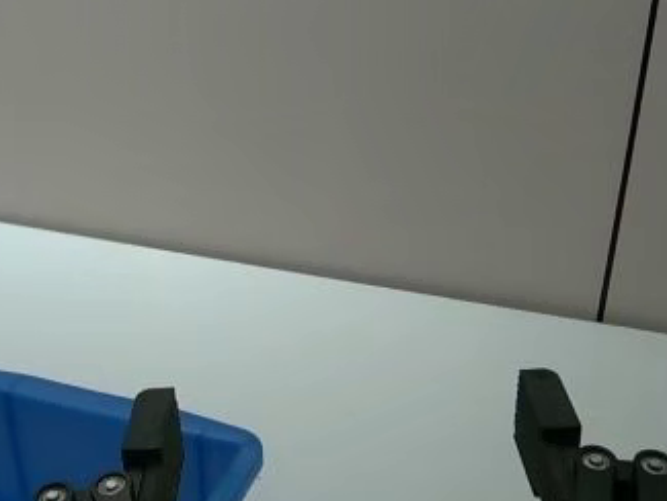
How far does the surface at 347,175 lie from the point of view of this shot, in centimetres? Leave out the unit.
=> 59
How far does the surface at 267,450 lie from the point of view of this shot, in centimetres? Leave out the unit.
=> 45
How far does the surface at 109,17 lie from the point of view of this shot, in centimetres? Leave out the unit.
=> 59
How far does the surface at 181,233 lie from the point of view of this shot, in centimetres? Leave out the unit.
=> 66
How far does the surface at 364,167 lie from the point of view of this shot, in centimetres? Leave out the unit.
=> 59
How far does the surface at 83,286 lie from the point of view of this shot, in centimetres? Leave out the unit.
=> 60
